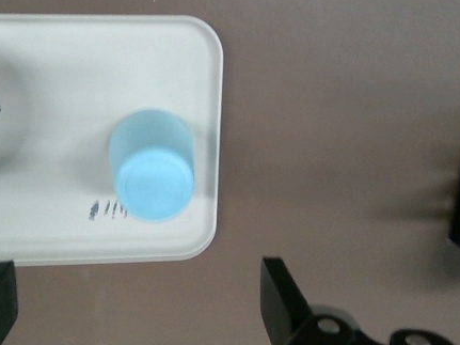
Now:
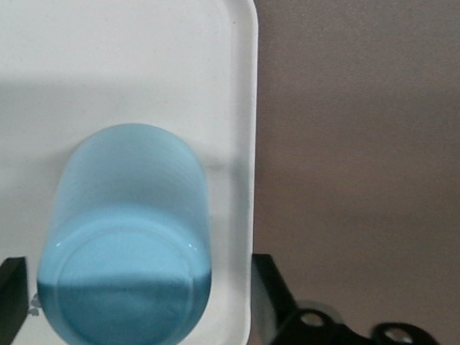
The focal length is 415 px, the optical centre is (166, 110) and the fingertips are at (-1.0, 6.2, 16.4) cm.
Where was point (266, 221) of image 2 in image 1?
[226, 165]
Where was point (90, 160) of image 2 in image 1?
[131, 128]
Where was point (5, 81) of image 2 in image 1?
[81, 84]
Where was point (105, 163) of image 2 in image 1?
[140, 129]
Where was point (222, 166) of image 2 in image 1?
[202, 133]
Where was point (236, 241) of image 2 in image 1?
[209, 176]
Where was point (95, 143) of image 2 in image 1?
[132, 118]
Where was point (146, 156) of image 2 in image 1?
[161, 126]
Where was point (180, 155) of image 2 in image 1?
[179, 126]
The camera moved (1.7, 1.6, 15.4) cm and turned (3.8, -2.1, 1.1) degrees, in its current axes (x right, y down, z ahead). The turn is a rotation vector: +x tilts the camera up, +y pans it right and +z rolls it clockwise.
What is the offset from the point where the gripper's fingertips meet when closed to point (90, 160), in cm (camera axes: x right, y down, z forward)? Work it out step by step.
Same point in image 1: (131, 128)
Lens distortion: small
Without the rotation = (131, 128) rotated by (-3.8, 2.1, -1.1) degrees = (147, 156)
Parallax in x = 147 - 90 = 57 px
Pixels from centre = 147 - 166 = -19 px
Depth = (focal length × move right - pixels from centre × move ahead) / parallax = (415 × 1.7 - (-19) × 15.4) / 57 = (705.5 - (-292.6)) / 57 = 998.1 / 57 = 17.5 cm
Right of the camera = (x - centre x) × depth / focal length = (90 - 166) × 17.5 / 415 = -3.2 cm
Down from the camera = (y - centre y) × depth / focal length = (160 - 110) × 17.5 / 415 = 2.1 cm
Offset = (right, down, depth) - fingertips = (-3.2, 2.1, 17.5) - (-1.0, 6.2, 16.4) = (-2.2, -4.1, 1.1) cm
Between the fingers? no
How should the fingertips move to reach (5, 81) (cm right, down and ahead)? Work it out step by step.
Same point in image 1: (81, 84)
Lens distortion: small
Without the rotation = (81, 84) rotated by (-3.8, 2.1, -1.1) degrees = (97, 113)
Parallax in x = 97 - 5 = 92 px
Pixels from centre = 97 - 166 = -69 px
Depth = (focal length × move right - pixels from centre × move ahead) / parallax = (415 × 1.7 - (-69) × 15.4) / 92 = (705.5 - (-1062.6)) / 92 = 1768.1 / 92 = 19.2 cm
Right of the camera = (x - centre x) × depth / focal length = (5 - 166) × 19.2 / 415 = -7.4 cm
Down from the camera = (y - centre y) × depth / focal length = (81 - 110) × 19.2 / 415 = -1.3 cm
Offset = (right, down, depth) - fingertips = (-7.4, -1.3, 19.2) - (-1.0, 6.2, 16.4) = (-6.4, -7.5, 2.8) cm
Between the fingers? no
